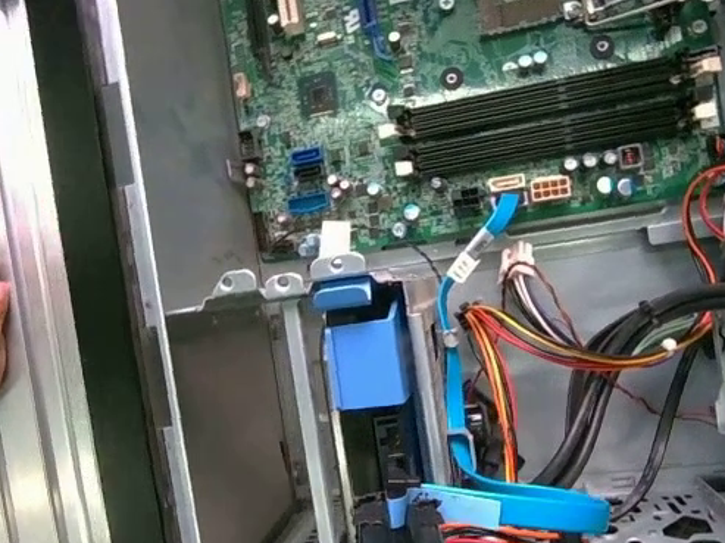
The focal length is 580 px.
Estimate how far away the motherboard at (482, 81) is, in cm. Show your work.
Physical size ≈ 24.3 cm
Edges: (236, 104), (720, 60)
Apparent size = sqrt((720 - 236)^2 + (104 - 60)^2) = 486 px
Distance from the camera = focal length * physical size / apparent size = 580 * 24.3 / 486 = 29.0 cm
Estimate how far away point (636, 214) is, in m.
0.301
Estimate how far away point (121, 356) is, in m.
0.179
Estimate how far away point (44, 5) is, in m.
0.177
